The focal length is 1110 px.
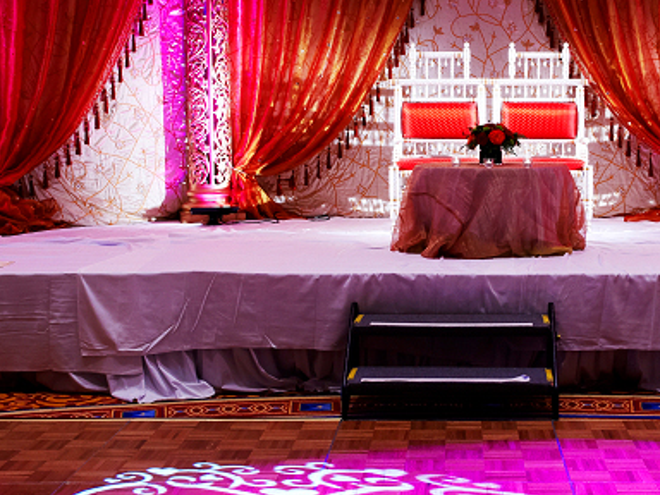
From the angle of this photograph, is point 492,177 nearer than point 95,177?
Yes

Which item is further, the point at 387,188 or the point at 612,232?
the point at 387,188

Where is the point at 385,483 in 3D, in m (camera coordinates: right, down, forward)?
(0.18, 0.75, 3.53)

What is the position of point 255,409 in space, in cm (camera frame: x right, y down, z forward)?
(-30, 66, 452)

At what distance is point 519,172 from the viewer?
5.19m

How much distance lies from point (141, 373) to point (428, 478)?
1681mm

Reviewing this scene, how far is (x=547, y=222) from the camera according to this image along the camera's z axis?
207 inches

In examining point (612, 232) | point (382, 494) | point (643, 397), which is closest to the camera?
point (382, 494)

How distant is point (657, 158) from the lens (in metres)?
7.40

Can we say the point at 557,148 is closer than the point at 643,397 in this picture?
No

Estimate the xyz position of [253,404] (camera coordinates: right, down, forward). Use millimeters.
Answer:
(-313, 648, 4601)

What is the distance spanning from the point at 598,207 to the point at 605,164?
0.97 feet

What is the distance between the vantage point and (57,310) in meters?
4.82

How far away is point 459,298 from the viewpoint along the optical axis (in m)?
4.79

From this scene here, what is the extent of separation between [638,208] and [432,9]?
1948 millimetres

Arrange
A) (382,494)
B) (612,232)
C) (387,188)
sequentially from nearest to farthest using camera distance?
(382,494) < (612,232) < (387,188)

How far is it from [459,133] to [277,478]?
3.93 m

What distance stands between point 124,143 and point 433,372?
3599 millimetres

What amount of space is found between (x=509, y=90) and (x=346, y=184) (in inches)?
50.3

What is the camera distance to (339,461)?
379cm

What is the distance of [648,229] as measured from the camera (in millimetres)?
6593

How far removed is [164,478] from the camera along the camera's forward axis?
363cm

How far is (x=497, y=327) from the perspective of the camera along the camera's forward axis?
14.8 feet
